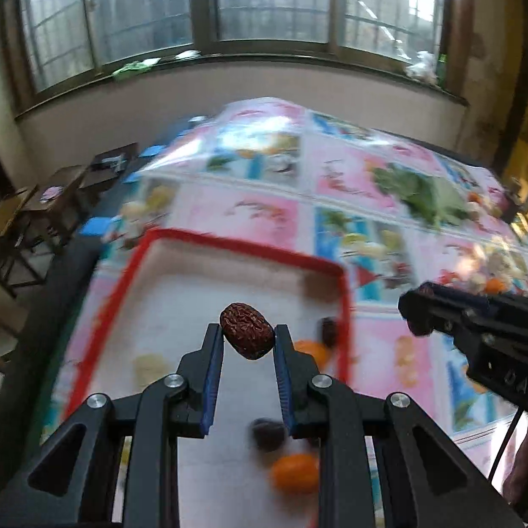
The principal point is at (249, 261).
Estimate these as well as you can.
Q1. What is the 3D position of the wrinkled red date relative to the camera, given as x, y, z in m with axes x right, y forward, z up?
A1. (0.000, 0.109, -0.028)

